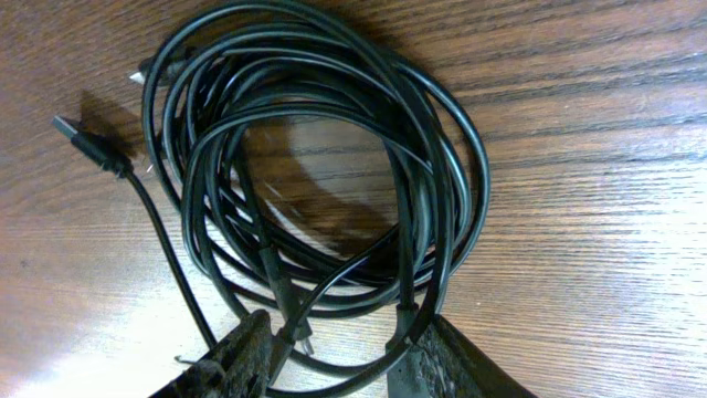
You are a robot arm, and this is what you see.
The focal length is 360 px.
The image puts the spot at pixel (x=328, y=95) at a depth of 9.9 centimeters.
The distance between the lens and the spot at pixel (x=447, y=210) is 8.4 centimeters.
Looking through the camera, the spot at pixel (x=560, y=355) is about 12.9 centimeters away.
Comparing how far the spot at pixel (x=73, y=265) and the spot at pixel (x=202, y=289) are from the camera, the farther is the spot at pixel (x=73, y=265).
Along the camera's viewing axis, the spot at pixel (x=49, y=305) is 27.3 centimeters out.
